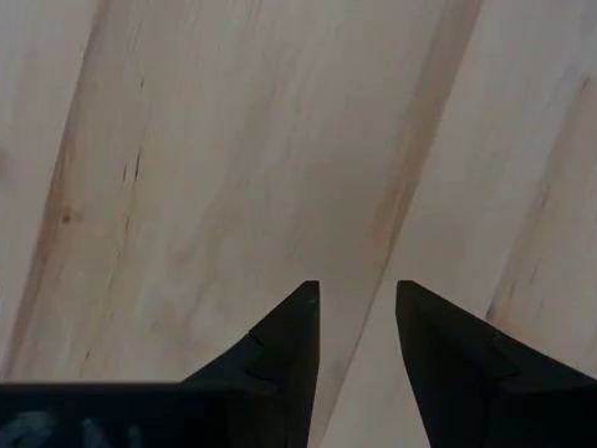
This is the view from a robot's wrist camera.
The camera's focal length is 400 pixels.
<question>How far away from the viewer does the spot at (554,31) sit?
a: 0.32 m
b: 0.15 m</question>
<answer>b</answer>
<question>distance from camera to the spot at (340,121)?
a: 0.16 m
b: 0.10 m</question>
<answer>a</answer>
<question>What's the camera's distance to the spot at (371,222)?
a: 0.04 m
b: 0.10 m
c: 0.16 m
d: 0.07 m</question>
<answer>c</answer>
<question>Let me check the distance from the spot at (115,366) to the spot at (554,31).
a: 0.11 m
b: 0.22 m</question>
<answer>b</answer>
<question>Please determine how far apart the spot at (18,194) and the spot at (371,222) are.
a: 0.08 m
b: 0.05 m
c: 0.03 m
d: 0.14 m</question>
<answer>d</answer>
